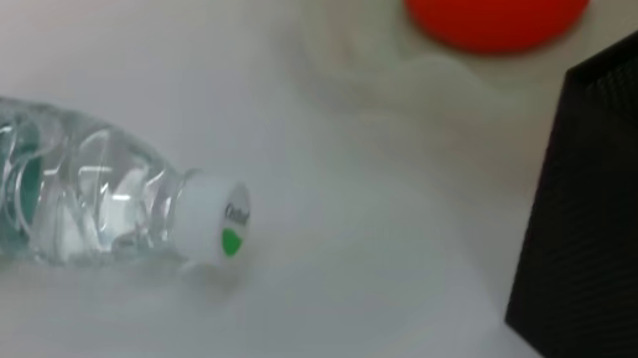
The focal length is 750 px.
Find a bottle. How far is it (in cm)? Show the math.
Position in the image: (37, 207)
Edges: (50, 262), (75, 112)
Apparent size = √((75 − 50)² + (262 − 112)²) = 152 px
Physical size ≈ 5.7 cm
Depth = focal length × physical size / apparent size = 750 × 5.7 / 152 = 28.1 cm
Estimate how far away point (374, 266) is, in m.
0.293
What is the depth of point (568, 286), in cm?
22.5
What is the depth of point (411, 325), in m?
0.276
